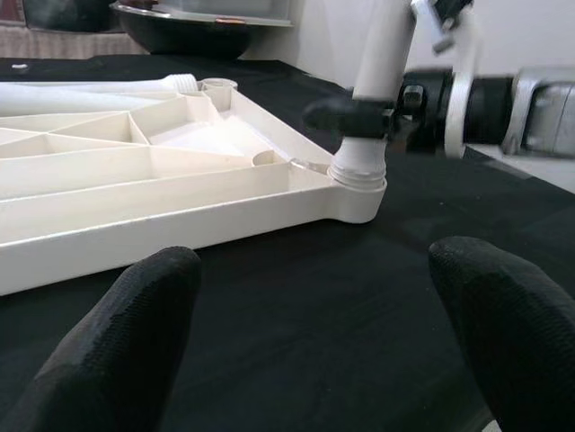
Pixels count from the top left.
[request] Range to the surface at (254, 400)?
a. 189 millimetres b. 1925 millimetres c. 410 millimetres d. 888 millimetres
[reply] a.
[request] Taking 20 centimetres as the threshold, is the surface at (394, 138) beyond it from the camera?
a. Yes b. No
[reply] a.
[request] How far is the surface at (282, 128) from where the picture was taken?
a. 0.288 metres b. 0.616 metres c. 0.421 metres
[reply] c.
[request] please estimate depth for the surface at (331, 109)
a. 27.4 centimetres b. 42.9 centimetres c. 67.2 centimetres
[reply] a.
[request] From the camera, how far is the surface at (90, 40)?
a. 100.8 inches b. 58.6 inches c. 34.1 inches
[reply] c.
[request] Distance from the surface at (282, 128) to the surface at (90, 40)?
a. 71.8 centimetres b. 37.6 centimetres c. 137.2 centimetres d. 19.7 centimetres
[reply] a.
